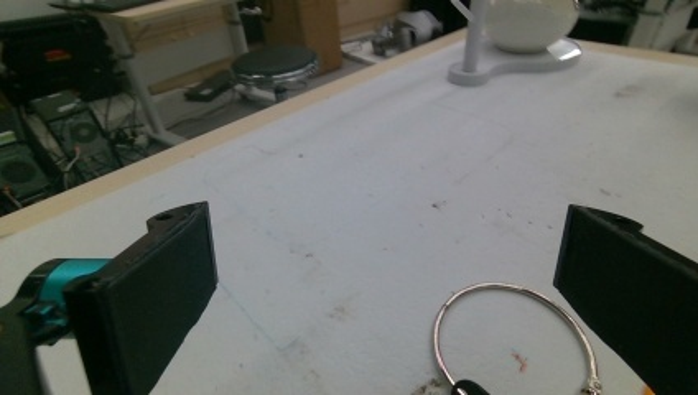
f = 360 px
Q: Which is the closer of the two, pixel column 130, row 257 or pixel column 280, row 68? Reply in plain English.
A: Weighing pixel column 130, row 257 against pixel column 280, row 68 for camera distance, the nearer is pixel column 130, row 257.
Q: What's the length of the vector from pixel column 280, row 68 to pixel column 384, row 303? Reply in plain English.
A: The distance from pixel column 280, row 68 to pixel column 384, row 303 is 110.1 cm.
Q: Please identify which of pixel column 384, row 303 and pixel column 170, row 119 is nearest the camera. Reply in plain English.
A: Of pixel column 384, row 303 and pixel column 170, row 119, the camera is closer to pixel column 384, row 303.
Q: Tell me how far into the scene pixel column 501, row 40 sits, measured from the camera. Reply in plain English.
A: Looking through the camera, pixel column 501, row 40 is about 54.3 cm away.
